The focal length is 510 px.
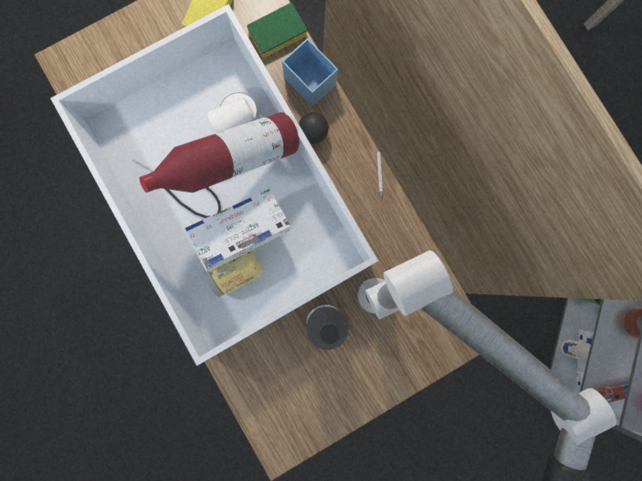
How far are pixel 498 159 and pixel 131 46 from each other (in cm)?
85.9

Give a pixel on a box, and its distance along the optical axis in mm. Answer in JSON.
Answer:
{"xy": [237, 230], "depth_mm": 1001}

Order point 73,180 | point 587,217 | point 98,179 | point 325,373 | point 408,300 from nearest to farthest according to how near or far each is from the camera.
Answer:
point 408,300 < point 587,217 < point 98,179 < point 325,373 < point 73,180

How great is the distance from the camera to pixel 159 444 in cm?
193.1

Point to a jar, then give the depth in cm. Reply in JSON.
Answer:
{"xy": [233, 274], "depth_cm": 102.3}

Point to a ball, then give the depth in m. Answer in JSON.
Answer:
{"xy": [314, 127], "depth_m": 1.068}

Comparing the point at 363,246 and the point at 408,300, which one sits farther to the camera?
the point at 363,246

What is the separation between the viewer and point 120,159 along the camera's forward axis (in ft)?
3.66

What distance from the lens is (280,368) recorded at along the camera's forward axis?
1.09 m

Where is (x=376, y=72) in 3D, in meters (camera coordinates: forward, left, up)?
(1.553, -0.170, 0.512)

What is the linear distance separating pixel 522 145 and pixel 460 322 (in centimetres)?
54.0

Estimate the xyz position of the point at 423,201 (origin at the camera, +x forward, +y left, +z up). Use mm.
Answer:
(1819, -365, 139)

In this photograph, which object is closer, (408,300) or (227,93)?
(408,300)

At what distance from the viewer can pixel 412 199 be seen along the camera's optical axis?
192.6cm

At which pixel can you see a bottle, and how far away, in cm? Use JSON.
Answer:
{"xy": [225, 155], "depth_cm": 92.1}

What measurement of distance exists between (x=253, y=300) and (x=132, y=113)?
493 millimetres

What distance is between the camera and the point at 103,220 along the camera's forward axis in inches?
78.88

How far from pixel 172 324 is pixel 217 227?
1.10m

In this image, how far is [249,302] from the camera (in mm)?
1095

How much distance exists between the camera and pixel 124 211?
3.373ft

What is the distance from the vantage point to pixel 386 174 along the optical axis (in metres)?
1.13
